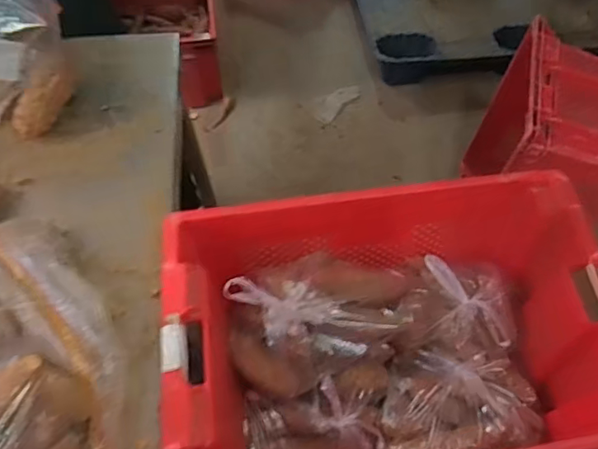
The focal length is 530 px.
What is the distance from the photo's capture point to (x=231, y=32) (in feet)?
8.207

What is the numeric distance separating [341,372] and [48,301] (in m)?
0.437

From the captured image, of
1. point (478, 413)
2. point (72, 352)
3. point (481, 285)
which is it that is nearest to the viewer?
point (72, 352)

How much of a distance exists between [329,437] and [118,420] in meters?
0.325

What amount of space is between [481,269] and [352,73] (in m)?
1.594

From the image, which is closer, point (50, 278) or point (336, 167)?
point (50, 278)

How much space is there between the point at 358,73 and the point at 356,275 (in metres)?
1.790

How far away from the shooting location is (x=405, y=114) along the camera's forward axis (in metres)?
2.298

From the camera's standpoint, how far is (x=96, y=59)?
1.064 meters

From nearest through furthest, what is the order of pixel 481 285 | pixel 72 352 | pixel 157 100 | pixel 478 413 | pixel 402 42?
pixel 72 352 < pixel 478 413 < pixel 481 285 < pixel 157 100 < pixel 402 42

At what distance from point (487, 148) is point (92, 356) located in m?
1.554

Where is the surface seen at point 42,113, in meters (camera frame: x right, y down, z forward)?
(-0.401, -0.173, 0.935)

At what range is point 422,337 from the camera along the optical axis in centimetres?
90.8

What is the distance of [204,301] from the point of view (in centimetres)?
75.2

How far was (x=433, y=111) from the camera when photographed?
7.261ft

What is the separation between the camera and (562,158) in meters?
1.421

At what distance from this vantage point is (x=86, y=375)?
25.67 inches

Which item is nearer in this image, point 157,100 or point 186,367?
point 186,367

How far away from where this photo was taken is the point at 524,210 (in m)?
0.854

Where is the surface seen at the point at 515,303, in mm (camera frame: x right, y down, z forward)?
(395, 144, 920)

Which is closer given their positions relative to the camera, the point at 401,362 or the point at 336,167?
the point at 401,362

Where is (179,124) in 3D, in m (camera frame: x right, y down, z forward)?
(-0.202, -0.172, 0.989)

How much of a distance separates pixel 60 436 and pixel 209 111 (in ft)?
5.736
